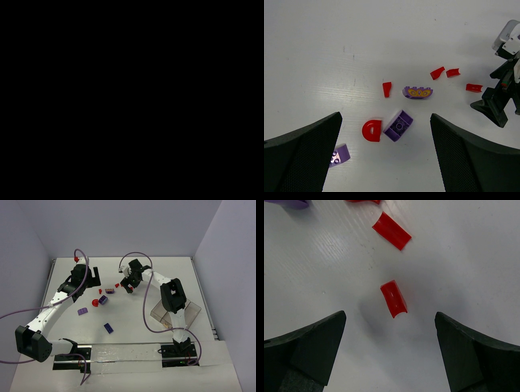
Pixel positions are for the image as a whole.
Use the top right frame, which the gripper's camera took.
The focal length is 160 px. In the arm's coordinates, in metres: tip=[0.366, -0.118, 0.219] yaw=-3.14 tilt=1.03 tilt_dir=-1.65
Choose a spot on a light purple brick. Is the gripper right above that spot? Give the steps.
Light purple brick: at (398, 125)
Where the gripper would land: (377, 117)
Offset right in the image ≈ 0.041 m
Offset up in the image ≈ -0.016 m
Image right, in the arm's axes = (cos(yaw), sin(yaw)) = (cos(-3.14), sin(-3.14)) = (-1.000, -0.002)
Image up, in the arm's axes = (-sin(yaw), cos(yaw)) = (0.002, -1.000)
Move = offset right * image right + offset up * image up = 0.041 * (-1.000, -0.002) + (-0.016) * (0.002, -1.000) = (-0.041, 0.016) m
New position = tip + move = (0.366, -0.118) + (-0.041, 0.016) = (0.325, -0.102) m
Distance to move = sqrt((-0.041)^2 + 0.016^2) = 0.044 m
Lined up (within 0.02 m)? 0.044 >= 0.02, so no
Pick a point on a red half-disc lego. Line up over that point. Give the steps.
Red half-disc lego: at (372, 130)
Where the gripper would land: (377, 117)
Offset right in the image ≈ -0.011 m
Offset up in the image ≈ -0.028 m
Image right, in the arm's axes = (cos(yaw), sin(yaw)) = (cos(-3.14), sin(-3.14)) = (-1.000, -0.002)
Image up, in the arm's axes = (-sin(yaw), cos(yaw)) = (0.002, -1.000)
Move = offset right * image right + offset up * image up = -0.011 * (-1.000, -0.002) + (-0.028) * (0.002, -1.000) = (0.011, 0.028) m
New position = tip + move = (0.366, -0.118) + (0.011, 0.028) = (0.377, -0.090) m
Distance to move = sqrt(0.011^2 + 0.028^2) = 0.030 m
Lined up to begin with (within 0.02 m)? 0.030 >= 0.02, so no
